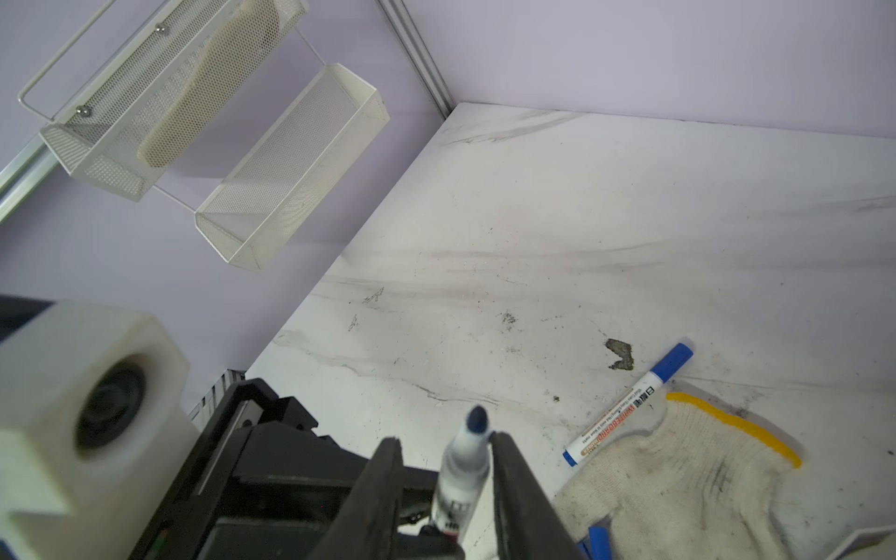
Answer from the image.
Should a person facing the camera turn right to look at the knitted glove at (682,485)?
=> no
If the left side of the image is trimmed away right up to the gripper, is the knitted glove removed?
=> no
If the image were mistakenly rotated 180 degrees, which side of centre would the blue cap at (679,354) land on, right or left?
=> left
